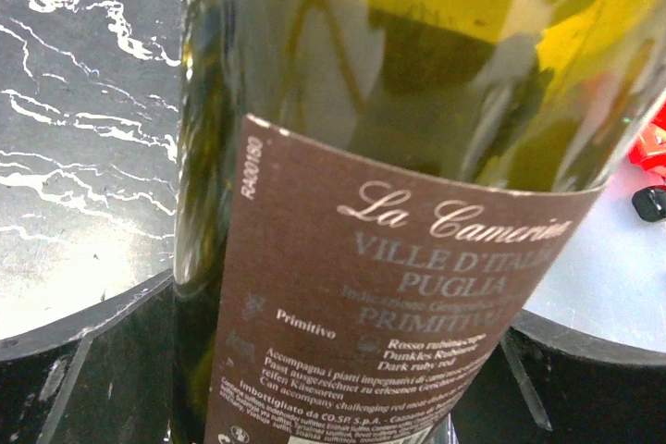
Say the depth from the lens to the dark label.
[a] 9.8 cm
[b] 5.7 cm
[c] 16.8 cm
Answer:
b
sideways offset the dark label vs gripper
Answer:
1.3 cm right.
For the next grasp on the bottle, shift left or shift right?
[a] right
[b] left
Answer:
a
